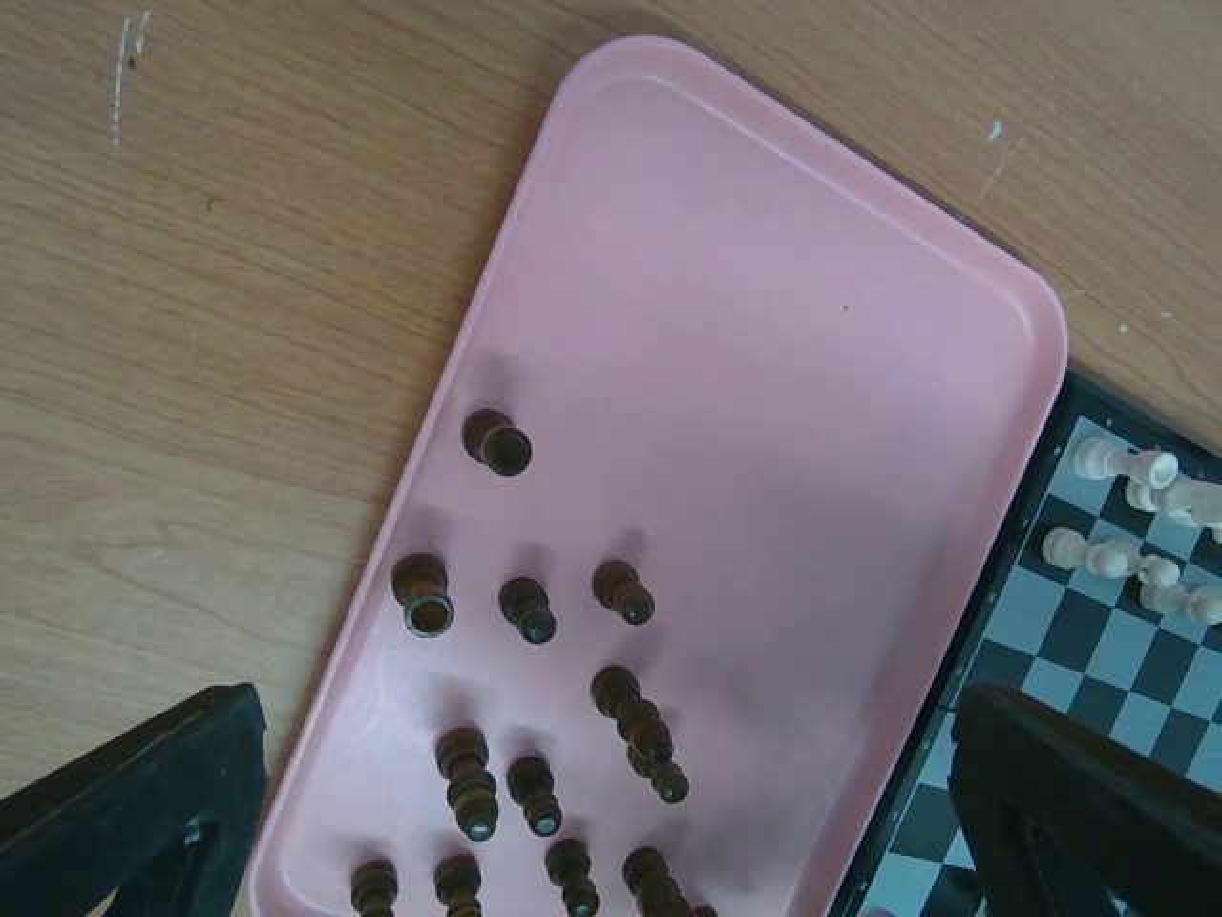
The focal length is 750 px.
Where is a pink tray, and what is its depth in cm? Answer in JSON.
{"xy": [778, 381], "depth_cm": 26.2}
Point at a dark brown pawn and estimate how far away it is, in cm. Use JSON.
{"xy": [461, 749], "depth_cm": 23.9}
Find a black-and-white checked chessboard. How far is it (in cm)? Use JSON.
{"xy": [1062, 635], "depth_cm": 31.2}
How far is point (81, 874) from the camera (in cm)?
6.3
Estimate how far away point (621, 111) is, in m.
0.228
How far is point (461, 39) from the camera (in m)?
0.212
